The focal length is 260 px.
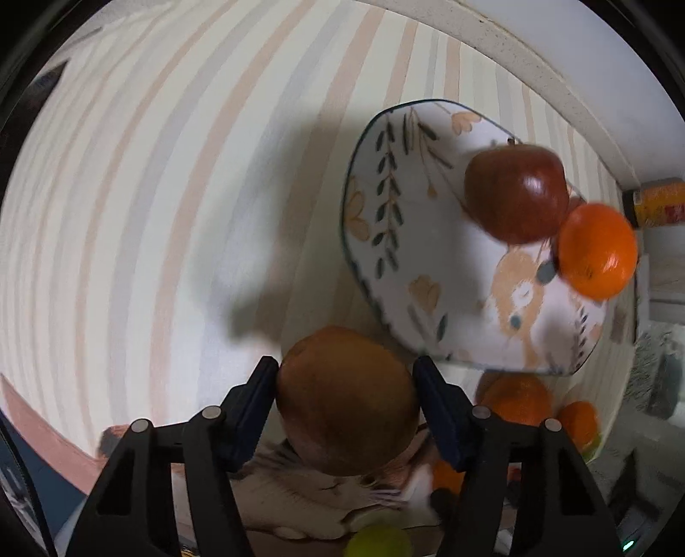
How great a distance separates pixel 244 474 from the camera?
13.8 centimetres

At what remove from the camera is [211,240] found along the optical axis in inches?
5.14

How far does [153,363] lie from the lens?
12.5cm

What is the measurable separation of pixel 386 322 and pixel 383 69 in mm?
182

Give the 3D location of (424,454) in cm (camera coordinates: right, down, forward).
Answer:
(5.9, 12.1, 16.2)

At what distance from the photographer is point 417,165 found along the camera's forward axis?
0.458 ft

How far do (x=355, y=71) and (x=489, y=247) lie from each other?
6.20 inches

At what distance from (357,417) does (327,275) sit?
0.266 feet

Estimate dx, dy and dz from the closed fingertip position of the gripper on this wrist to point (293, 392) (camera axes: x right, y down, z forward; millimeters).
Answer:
(-18, 2, -41)

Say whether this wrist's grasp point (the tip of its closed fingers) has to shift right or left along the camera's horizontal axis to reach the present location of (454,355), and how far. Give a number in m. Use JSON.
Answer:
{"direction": "right", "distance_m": 0.060}

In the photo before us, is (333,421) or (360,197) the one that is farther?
(360,197)

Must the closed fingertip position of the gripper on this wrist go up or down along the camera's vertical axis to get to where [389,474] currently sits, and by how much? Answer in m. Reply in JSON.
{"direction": "down", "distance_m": 0.099}

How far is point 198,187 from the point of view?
127 millimetres

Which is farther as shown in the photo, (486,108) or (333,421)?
(486,108)

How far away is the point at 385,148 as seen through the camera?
0.411ft

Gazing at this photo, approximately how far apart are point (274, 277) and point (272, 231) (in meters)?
0.025

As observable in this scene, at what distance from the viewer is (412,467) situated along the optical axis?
16.1 cm

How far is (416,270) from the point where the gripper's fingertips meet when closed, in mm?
63

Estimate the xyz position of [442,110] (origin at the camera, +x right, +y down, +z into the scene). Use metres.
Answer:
(0.060, -0.112, 0.127)

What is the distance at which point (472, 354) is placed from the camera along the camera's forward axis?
136 millimetres

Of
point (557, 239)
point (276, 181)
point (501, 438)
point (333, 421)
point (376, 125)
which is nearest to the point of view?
point (501, 438)

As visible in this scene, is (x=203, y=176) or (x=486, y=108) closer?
(x=203, y=176)

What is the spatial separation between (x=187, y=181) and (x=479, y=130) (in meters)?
0.188

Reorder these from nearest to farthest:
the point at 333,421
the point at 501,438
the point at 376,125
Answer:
the point at 501,438 → the point at 333,421 → the point at 376,125

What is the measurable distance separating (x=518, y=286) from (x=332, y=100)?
18.2 centimetres

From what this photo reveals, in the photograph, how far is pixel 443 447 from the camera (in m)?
0.070

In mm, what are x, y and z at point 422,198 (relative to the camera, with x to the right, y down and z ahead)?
(45, -54, 143)
